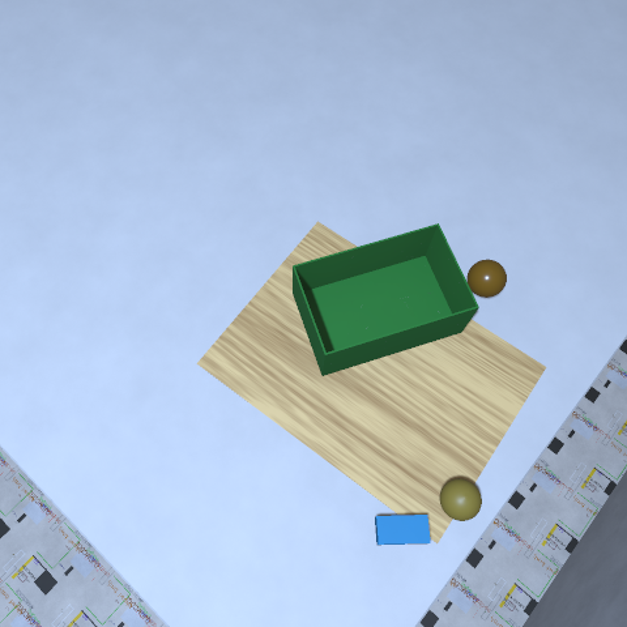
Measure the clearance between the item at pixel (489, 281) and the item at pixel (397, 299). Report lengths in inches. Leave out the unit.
1
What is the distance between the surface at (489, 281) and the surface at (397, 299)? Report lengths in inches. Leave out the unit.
4
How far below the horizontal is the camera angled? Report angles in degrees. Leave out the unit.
67
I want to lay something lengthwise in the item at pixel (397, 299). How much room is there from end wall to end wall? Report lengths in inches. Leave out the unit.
6
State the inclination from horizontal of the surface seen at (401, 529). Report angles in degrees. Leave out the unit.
0
